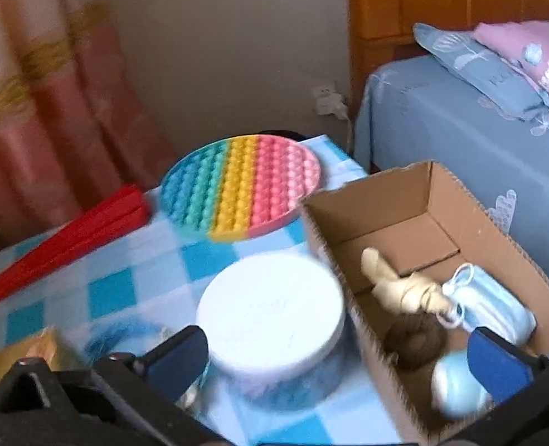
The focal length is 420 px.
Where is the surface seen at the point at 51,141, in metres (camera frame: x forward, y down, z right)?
(0.583, -0.127, -0.358)

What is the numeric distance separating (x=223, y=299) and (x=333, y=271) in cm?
8.1

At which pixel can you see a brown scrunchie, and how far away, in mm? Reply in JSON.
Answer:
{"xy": [412, 340], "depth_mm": 297}

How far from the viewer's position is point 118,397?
0.078 m

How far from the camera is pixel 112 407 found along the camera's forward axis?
0.273 ft

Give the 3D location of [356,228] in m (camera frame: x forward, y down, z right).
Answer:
(0.389, 0.006, 0.078)

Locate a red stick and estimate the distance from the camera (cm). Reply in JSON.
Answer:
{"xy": [58, 243], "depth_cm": 45.2}

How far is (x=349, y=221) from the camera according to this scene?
1.250ft

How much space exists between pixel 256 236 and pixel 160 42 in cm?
83.8

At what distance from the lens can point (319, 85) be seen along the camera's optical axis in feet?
4.151

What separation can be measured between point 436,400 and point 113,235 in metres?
0.386

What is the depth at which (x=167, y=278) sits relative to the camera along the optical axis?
40.9cm

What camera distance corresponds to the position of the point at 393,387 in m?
0.222

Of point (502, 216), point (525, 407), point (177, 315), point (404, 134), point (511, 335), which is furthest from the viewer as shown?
point (404, 134)

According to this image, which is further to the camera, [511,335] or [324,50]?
[324,50]

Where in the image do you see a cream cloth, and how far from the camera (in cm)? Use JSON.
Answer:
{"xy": [401, 287], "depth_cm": 31.8}

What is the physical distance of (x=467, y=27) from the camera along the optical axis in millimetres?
1074

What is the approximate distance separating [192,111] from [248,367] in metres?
1.051

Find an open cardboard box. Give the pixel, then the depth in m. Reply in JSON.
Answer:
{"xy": [510, 243], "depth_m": 0.276}

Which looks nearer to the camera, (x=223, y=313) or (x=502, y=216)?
(x=223, y=313)

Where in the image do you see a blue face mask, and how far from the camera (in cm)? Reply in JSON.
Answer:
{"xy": [490, 307], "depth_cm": 26.5}

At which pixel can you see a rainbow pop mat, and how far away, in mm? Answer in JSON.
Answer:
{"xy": [239, 193], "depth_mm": 480}

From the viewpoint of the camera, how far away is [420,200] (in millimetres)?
394
